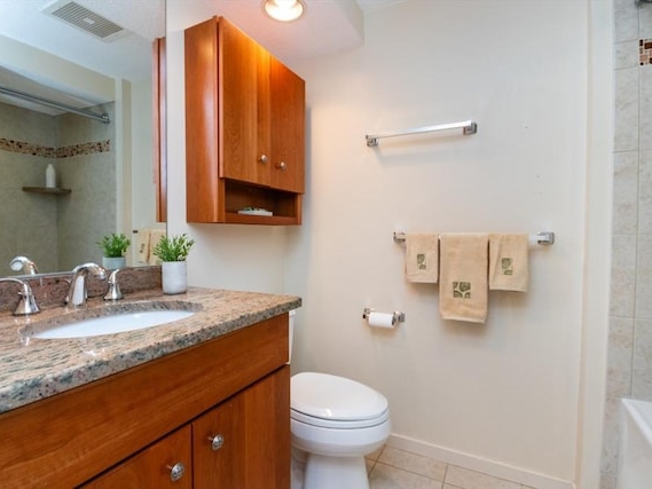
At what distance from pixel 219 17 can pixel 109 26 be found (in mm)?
380

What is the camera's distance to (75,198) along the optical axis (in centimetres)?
106

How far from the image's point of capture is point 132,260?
3.97 ft

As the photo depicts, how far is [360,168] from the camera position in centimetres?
182

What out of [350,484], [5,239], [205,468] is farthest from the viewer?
[350,484]

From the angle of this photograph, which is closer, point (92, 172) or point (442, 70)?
point (92, 172)

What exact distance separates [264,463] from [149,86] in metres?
1.35

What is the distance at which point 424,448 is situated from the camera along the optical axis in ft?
5.53

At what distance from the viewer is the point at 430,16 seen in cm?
166

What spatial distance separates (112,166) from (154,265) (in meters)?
0.38

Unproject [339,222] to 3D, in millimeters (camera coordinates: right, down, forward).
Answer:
(74, -121, 1880)

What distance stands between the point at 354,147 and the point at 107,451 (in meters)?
1.62

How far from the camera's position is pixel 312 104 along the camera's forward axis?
75.9 inches

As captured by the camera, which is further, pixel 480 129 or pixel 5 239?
pixel 480 129

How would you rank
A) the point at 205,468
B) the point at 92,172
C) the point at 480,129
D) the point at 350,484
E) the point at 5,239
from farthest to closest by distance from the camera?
the point at 480,129 > the point at 350,484 > the point at 92,172 > the point at 5,239 > the point at 205,468

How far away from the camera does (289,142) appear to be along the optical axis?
5.48 ft

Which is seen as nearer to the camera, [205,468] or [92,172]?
[205,468]

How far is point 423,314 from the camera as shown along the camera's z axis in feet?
5.54

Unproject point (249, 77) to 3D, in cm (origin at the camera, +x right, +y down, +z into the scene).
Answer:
(-32, -69, 138)

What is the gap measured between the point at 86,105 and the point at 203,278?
2.46ft

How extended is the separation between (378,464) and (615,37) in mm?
2035

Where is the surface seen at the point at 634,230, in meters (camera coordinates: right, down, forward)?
(1.12, -0.05, 1.27)

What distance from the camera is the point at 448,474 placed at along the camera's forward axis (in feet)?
5.15
